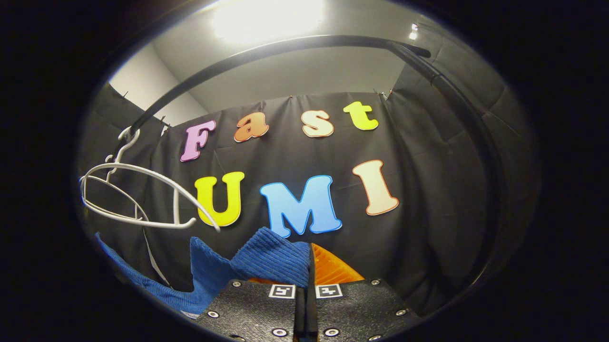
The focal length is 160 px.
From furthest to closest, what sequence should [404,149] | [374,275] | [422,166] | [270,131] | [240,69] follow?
1. [240,69]
2. [270,131]
3. [404,149]
4. [422,166]
5. [374,275]

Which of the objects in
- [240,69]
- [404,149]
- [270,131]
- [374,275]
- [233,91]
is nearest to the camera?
[374,275]

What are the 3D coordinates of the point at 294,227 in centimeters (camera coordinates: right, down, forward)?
(-5.1, 24.6, 59.4)

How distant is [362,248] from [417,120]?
0.753m

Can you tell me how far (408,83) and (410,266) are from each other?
1.091 m

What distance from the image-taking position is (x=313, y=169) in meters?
0.703

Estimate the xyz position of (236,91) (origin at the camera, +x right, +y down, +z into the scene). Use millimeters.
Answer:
(-1146, -1541, 1929)

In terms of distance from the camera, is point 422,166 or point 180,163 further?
point 180,163

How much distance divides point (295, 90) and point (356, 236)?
2.534m

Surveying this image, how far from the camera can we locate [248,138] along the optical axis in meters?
0.786

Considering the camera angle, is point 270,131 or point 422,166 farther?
point 270,131

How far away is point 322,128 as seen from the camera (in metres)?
0.796

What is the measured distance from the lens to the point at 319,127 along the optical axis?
2.627 ft

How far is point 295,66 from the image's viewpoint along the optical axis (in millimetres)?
1651

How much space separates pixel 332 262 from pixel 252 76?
8.194ft

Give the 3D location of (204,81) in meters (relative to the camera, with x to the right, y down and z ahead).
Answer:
(-1.546, -1.603, 1.456)

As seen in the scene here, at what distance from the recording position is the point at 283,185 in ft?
2.206

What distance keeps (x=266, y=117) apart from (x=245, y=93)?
1.828 meters

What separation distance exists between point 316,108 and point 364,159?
47.3 cm

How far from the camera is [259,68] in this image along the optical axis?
1.573 m

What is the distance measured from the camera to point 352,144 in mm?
750

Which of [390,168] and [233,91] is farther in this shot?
[233,91]

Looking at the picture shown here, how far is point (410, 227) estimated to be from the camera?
0.523 m
